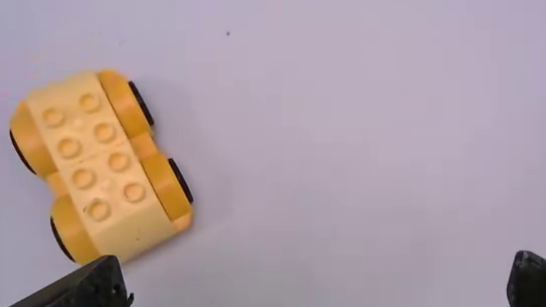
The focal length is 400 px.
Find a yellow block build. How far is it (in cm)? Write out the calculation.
Pixel: (82, 129)
Opposite edges: (57, 82), (141, 251)
Span in the image = √((141 - 57)² + (251 - 82)²) = 189 px
True span ≈ 8.9 cm
Distance from the camera = focal length × true span / span in the image = 400 × 8.9 / 189 = 18.8 cm
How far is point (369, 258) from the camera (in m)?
0.237
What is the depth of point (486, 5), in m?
0.321
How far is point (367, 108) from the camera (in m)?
0.265
